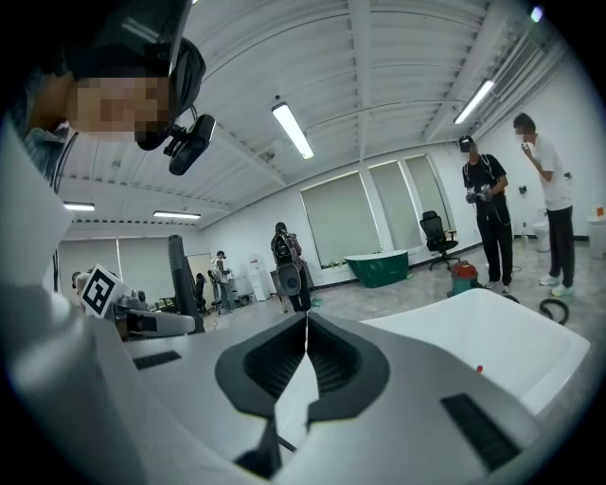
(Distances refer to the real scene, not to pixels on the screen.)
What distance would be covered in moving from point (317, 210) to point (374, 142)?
203.1 cm

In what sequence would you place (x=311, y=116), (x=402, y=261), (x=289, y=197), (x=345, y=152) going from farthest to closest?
(x=289, y=197), (x=345, y=152), (x=402, y=261), (x=311, y=116)

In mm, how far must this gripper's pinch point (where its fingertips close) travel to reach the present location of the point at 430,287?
2520

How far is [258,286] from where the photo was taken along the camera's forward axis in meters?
3.597

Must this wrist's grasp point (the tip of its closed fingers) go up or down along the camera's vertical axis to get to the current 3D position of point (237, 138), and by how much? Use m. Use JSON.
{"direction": "up", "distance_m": 1.583}

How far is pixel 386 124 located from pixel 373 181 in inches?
49.48

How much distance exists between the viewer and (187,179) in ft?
6.899

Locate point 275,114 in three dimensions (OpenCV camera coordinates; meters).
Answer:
(-0.347, -1.413, 1.251)

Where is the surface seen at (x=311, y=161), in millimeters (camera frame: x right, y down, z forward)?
(123, -1773, 2912)

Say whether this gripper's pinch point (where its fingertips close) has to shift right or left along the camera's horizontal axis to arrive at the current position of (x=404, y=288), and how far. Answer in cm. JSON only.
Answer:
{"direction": "right", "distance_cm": 161.5}

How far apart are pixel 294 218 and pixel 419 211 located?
293.0cm

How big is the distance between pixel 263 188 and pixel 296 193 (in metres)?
0.865

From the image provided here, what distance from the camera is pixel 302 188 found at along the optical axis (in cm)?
342.4

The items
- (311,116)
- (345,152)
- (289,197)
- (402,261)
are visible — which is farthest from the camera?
(289,197)

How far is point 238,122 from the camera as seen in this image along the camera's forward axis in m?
1.456

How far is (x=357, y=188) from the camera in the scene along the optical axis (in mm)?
3144

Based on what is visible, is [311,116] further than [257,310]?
No

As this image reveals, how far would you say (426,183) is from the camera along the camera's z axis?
256.1cm

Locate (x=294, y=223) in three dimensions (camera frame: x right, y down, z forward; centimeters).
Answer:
(-28.5, -46.1, 351.4)

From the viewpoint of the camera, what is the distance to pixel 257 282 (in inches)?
141.73

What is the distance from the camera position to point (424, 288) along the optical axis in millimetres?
1735

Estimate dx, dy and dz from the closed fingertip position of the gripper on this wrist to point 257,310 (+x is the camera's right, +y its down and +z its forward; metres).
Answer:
(-1.110, 1.504, 2.850)

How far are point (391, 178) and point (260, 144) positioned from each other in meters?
2.836

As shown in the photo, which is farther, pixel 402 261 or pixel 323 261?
pixel 323 261

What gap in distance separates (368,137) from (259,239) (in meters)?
3.531

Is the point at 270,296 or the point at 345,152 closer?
the point at 345,152

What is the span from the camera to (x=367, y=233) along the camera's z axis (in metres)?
3.118
